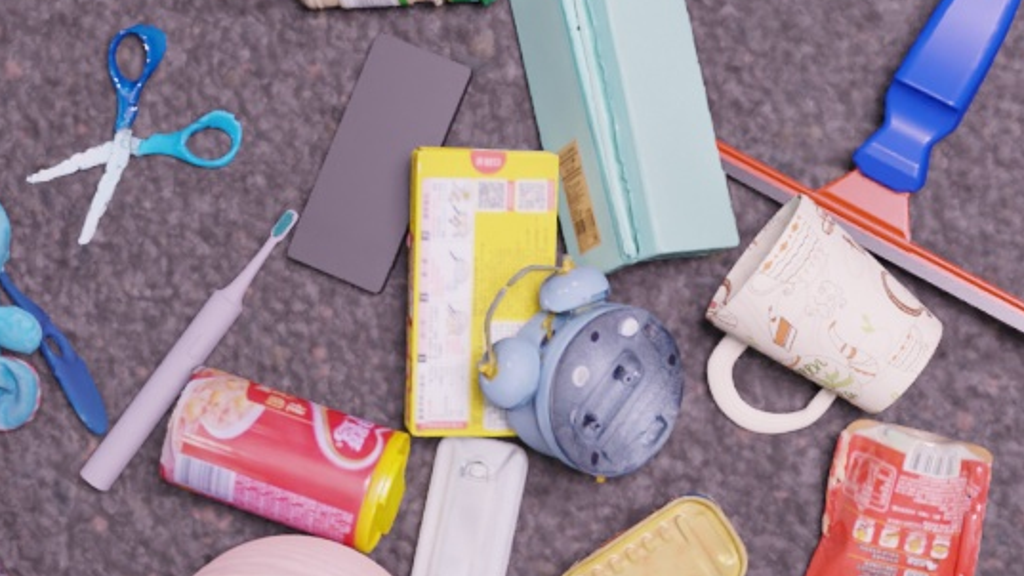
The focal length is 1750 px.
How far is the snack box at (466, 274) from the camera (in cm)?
92.5
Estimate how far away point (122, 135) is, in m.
0.976
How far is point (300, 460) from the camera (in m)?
0.901
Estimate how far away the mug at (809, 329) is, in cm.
90.5
